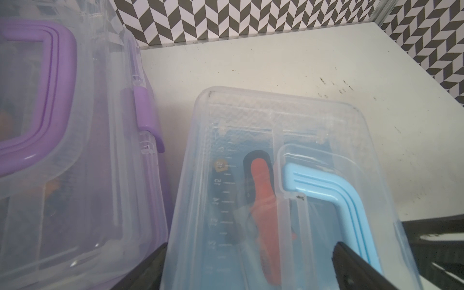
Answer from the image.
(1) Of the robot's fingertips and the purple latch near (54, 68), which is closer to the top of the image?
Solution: The purple latch near (54, 68)
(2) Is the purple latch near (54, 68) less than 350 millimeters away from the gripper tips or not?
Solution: Yes
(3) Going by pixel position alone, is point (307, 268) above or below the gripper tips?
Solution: Below
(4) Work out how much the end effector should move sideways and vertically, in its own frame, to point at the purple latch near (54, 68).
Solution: Left: 135 millimeters, up: 85 millimeters
